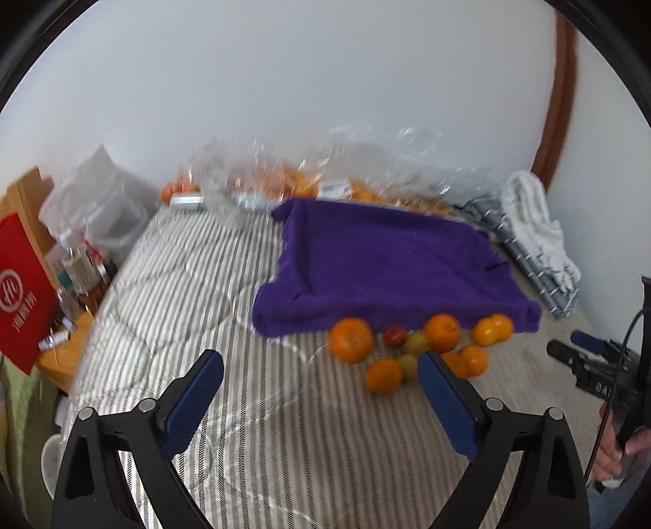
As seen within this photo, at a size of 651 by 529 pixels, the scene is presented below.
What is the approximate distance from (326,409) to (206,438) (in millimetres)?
101

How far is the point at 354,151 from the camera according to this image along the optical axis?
0.426 metres

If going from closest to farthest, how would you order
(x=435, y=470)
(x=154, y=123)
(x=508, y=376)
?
1. (x=435, y=470)
2. (x=508, y=376)
3. (x=154, y=123)

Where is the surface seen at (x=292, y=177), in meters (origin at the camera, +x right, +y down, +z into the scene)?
(-0.051, -0.184, 0.412)

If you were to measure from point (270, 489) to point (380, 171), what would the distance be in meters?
0.491

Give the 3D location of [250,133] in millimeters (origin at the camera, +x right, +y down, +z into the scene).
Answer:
(-141, -292, 413)

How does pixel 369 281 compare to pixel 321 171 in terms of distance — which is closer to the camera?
pixel 369 281

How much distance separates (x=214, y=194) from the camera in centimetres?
35.3

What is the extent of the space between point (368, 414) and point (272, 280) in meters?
0.178

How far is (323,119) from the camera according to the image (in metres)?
0.413

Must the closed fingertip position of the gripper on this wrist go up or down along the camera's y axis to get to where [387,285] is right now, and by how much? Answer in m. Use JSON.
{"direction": "up", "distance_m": 0.031}

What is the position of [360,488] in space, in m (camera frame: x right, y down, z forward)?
(0.029, 0.152, 0.137)

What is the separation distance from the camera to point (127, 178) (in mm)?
415

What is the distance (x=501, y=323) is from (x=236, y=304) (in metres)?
0.308

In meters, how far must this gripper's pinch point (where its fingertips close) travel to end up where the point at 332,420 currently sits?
0.092

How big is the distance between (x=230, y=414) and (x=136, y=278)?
0.213 metres

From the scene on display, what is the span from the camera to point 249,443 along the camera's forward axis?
0.155 metres

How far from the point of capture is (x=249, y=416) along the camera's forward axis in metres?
0.172

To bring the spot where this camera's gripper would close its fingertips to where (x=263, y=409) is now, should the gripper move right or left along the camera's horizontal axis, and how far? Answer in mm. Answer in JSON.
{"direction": "left", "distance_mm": 47}

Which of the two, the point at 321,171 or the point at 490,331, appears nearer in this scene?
the point at 490,331

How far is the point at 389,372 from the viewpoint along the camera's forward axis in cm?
19.1

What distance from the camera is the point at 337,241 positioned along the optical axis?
1.139 feet

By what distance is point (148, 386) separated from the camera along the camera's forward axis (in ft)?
0.553

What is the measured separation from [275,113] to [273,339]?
41.5 cm

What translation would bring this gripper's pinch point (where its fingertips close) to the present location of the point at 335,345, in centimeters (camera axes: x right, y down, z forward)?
(1.2, 2.0, 8.1)

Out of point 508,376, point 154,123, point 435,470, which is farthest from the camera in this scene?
point 154,123
